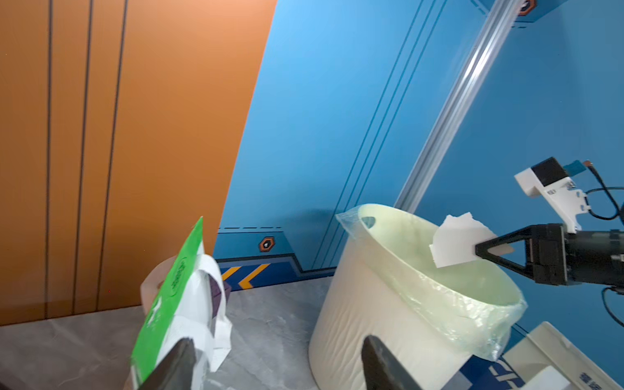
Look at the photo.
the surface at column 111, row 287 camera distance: 47.1 centimeters
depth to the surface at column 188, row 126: 42.9 centimeters
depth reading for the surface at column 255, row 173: 55.1 centimeters
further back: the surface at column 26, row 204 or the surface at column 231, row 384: the surface at column 231, row 384
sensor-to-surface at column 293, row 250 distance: 73.2 centimeters
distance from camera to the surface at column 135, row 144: 39.4 centimeters
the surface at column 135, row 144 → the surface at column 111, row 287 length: 26.4 centimeters
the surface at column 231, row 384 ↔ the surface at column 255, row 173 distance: 35.3 centimeters
